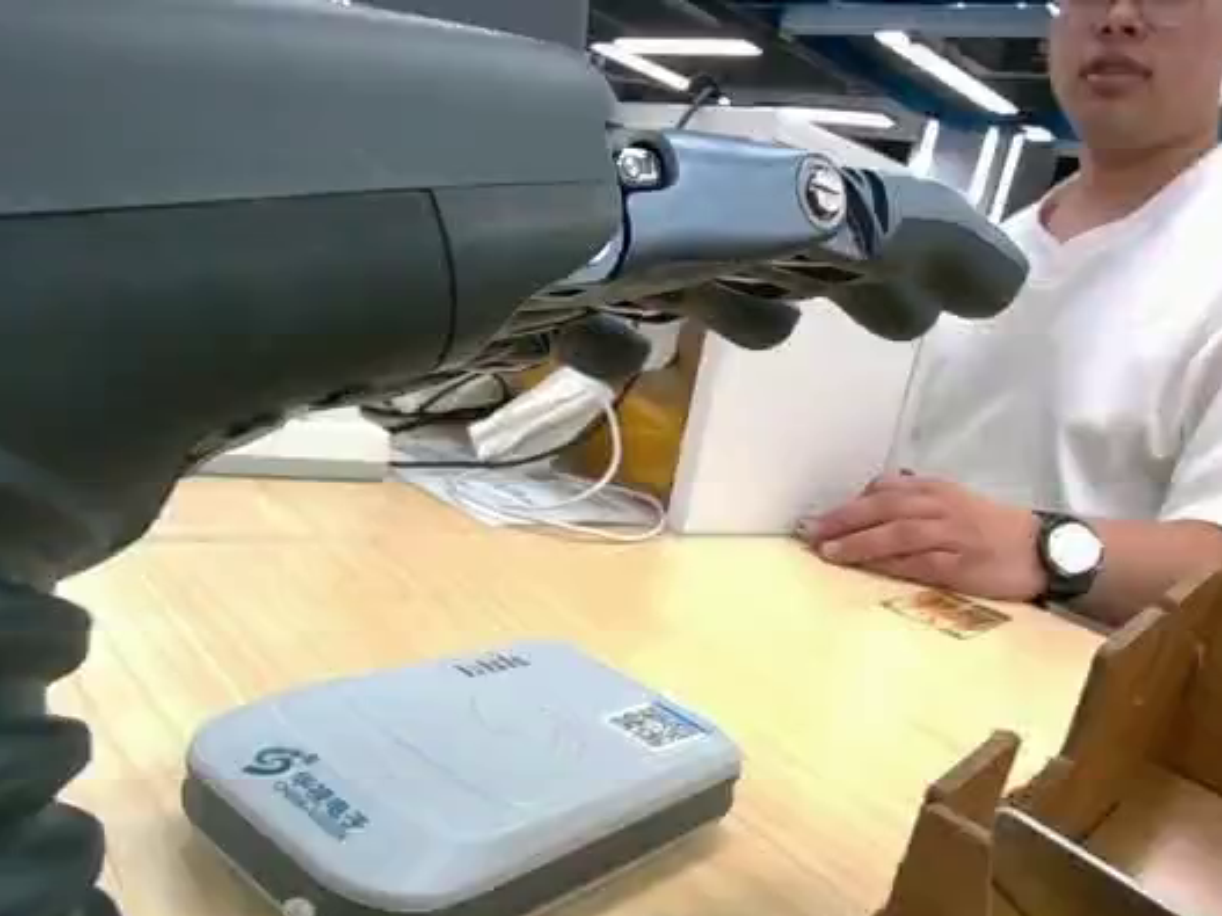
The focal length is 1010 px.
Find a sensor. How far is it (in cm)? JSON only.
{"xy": [453, 789], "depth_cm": 22.2}
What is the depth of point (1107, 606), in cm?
66.5
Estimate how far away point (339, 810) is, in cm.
20.7
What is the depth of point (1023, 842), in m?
0.10
